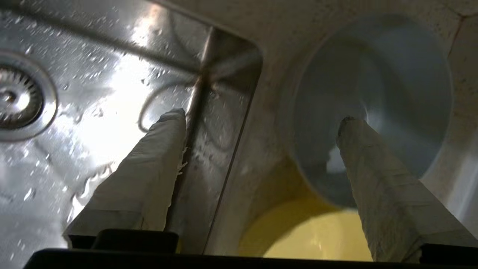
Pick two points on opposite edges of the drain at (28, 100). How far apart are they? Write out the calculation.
Real size ≈ 10.5 cm
Edge pixels: (28, 59), (28, 138)
Size in the image = 138 - 59 = 79 px
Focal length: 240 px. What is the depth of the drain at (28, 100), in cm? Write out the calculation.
Depth = focal length × real size / size in the image = 240 × 10.5 / 79 = 31.9 cm
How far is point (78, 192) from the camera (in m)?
0.36
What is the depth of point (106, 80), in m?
0.34
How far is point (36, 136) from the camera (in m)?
0.33
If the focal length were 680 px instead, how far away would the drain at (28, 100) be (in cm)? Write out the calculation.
Depth = focal length × real size / size in the image = 680 × 10.5 / 79 = 90.4 cm
